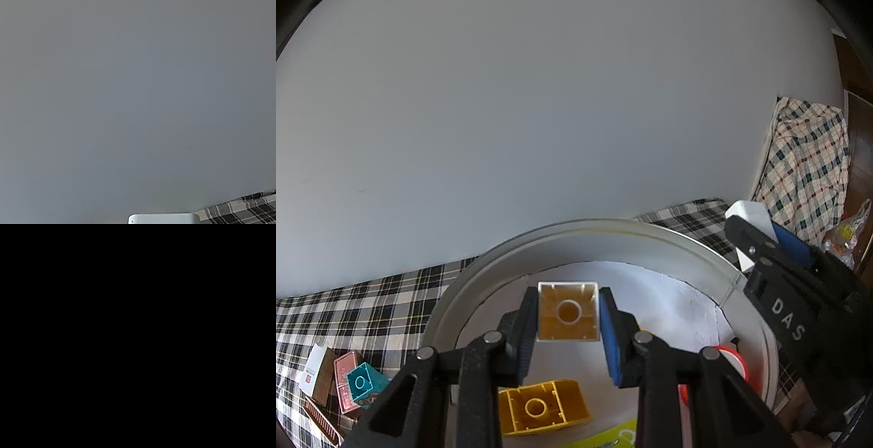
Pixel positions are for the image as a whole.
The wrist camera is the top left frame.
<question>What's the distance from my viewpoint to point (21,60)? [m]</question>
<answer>Around 0.28 m</answer>
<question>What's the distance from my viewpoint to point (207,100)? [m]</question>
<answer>Around 0.33 m</answer>
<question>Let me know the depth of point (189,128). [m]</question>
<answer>Around 0.33 m</answer>
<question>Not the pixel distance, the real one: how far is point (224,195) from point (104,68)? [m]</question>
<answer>Around 0.27 m</answer>
